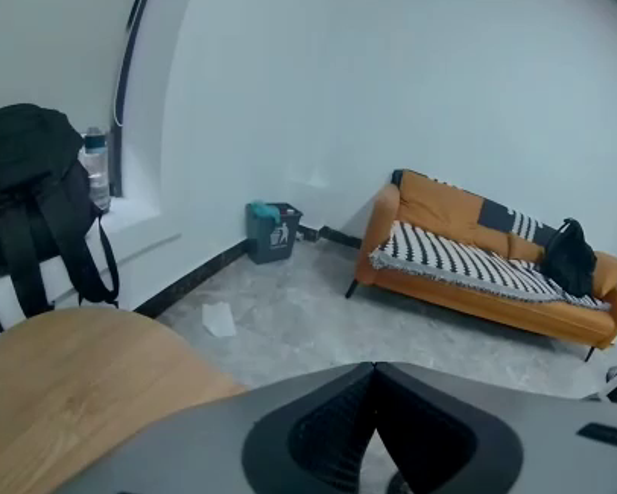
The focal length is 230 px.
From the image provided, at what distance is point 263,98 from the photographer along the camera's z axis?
0.948m

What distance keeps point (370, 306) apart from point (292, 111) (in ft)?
3.706

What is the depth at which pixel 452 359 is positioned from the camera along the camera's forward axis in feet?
2.596

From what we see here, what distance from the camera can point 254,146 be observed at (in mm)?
1049

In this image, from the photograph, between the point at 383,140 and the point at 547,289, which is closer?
the point at 547,289

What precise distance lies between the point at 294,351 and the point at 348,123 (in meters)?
1.290

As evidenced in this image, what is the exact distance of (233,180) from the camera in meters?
1.011

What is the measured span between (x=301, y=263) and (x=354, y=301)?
396 millimetres

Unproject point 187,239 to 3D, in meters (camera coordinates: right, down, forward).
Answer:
(-0.464, -0.030, 0.878)

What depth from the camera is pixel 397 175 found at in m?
1.291

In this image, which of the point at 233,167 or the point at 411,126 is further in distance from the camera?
the point at 411,126

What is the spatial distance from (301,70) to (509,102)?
1.243 metres

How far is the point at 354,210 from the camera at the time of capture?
4.969 ft

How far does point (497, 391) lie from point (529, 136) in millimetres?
1699

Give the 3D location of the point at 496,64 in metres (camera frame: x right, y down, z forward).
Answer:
(1.028, -1.132, 0.851)

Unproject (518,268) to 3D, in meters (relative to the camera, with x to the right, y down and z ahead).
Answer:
(1.087, 0.112, 0.873)

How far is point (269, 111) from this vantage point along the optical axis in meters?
1.037

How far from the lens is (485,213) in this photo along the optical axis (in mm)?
1100

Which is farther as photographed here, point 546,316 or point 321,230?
point 321,230

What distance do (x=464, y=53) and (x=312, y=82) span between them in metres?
0.938

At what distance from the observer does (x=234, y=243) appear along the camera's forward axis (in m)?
1.196
